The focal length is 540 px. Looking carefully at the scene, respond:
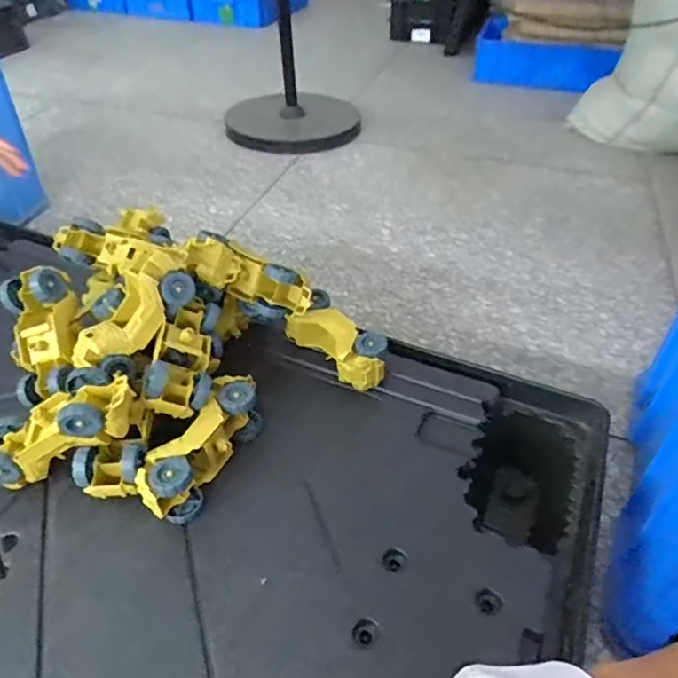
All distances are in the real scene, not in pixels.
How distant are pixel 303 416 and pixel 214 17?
2209mm

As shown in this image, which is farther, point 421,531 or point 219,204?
point 219,204

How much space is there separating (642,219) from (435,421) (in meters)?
0.642

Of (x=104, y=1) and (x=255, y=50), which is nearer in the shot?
(x=255, y=50)

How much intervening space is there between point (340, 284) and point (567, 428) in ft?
1.640

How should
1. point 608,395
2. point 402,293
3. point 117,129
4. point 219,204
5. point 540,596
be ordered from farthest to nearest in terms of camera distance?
point 117,129 > point 219,204 > point 402,293 > point 608,395 > point 540,596

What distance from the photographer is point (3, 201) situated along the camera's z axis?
1.125 meters

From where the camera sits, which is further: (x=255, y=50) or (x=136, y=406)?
(x=255, y=50)

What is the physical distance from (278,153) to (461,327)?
30.01 inches

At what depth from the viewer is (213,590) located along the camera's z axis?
0.486 m

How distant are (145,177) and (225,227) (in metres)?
0.302

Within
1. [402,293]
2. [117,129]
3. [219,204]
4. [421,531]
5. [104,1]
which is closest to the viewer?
[421,531]

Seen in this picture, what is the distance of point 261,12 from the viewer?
2.162 meters

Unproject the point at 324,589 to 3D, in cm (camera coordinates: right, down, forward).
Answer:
(-1.3, 22.8, 49.4)

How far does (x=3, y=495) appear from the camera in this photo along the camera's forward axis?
557mm

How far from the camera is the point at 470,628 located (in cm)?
46.9

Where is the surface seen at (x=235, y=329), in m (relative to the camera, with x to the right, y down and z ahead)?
(-0.139, -0.012, 0.728)

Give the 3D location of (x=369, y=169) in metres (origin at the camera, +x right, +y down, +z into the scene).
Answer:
(0.073, -0.401, 1.287)

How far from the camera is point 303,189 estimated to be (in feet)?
4.156

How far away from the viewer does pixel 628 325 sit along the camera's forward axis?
0.879m

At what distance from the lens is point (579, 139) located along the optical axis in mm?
1092

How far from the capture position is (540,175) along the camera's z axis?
42.02 inches

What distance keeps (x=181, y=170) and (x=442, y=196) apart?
2.293 feet
